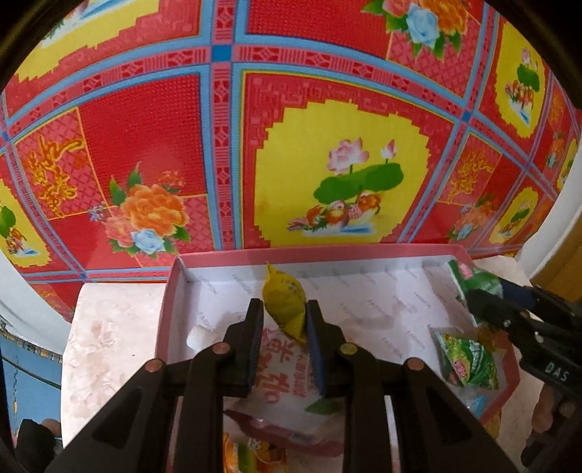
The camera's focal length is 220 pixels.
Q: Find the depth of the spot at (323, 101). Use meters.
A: 0.086
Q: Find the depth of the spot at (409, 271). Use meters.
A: 0.196
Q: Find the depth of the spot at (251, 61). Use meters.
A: 0.067
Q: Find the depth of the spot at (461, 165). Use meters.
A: 0.119
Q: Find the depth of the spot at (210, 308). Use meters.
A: 0.152
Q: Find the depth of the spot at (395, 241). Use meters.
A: 0.175
